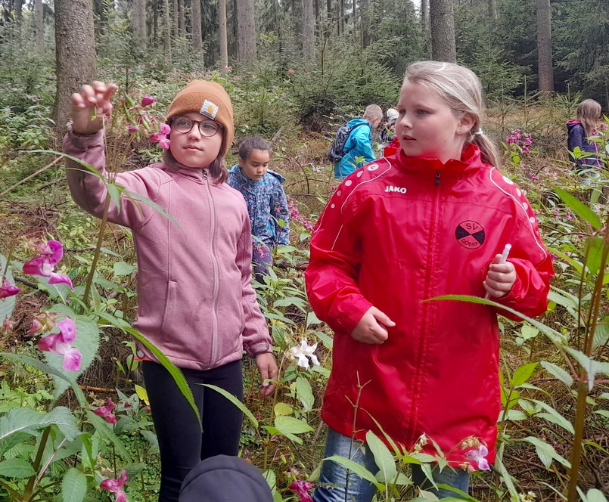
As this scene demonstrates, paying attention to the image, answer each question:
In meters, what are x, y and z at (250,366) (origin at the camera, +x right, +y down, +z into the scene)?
(-0.33, 0.71, 3.34)

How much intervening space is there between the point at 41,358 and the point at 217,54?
2674 centimetres

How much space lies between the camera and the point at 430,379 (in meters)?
1.62

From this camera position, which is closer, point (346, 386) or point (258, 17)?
point (346, 386)

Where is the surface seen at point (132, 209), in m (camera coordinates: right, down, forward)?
(-0.56, -0.14, 1.79)

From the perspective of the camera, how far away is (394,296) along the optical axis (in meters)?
1.65

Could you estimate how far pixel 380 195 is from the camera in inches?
66.7

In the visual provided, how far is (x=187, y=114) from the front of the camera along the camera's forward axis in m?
2.02

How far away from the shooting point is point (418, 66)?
1761 mm

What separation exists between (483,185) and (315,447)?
1540 mm

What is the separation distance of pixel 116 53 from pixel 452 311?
1418 cm

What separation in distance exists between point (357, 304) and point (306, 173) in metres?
5.87

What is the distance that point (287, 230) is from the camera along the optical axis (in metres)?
4.26

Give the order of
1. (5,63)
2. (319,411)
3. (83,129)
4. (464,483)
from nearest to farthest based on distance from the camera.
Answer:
(83,129) < (464,483) < (319,411) < (5,63)

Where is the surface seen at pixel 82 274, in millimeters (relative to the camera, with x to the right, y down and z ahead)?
(-964, 103, 2359)

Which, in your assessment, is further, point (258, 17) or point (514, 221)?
point (258, 17)

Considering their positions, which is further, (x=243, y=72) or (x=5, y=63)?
(x=243, y=72)

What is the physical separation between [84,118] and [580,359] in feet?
4.00

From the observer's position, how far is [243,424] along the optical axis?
2.88 meters

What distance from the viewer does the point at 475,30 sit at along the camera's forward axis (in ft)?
64.8

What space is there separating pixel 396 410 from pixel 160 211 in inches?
38.2

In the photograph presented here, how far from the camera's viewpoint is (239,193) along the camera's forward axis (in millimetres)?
2215

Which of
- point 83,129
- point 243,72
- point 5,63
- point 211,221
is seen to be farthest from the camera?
point 243,72
